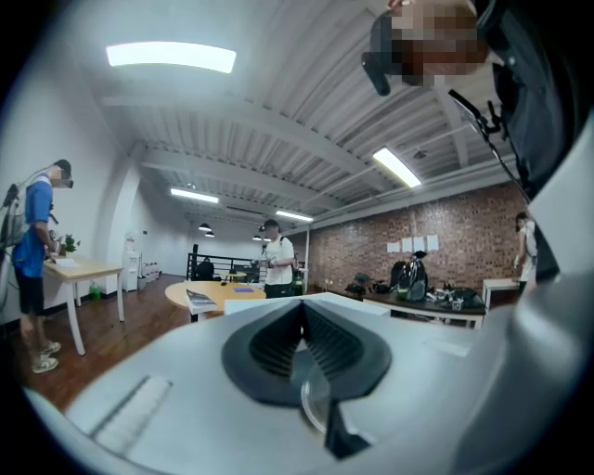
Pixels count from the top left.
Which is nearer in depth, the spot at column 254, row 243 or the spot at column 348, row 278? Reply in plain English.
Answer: Of the spot at column 254, row 243 and the spot at column 348, row 278, the one in front from the camera's view is the spot at column 348, row 278.
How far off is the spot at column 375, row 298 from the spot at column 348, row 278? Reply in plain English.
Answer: The segment joining the spot at column 348, row 278 and the spot at column 375, row 298 has a length of 252 cm.
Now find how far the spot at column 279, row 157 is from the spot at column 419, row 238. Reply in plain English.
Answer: From the spot at column 419, row 238 to the spot at column 279, row 157 it is 309 cm.
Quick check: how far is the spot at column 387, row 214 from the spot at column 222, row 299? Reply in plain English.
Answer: As the crow flies, the spot at column 387, row 214 to the spot at column 222, row 299 is 347 cm.
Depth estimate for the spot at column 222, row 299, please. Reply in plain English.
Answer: From where the picture was taken, the spot at column 222, row 299 is about 100 cm away.
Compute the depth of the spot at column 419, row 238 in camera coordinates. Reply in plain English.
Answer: The estimated depth of the spot at column 419, row 238 from the camera is 222 cm.
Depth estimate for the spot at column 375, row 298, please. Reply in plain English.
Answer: Measured from the camera, the spot at column 375, row 298 is 120 cm away.
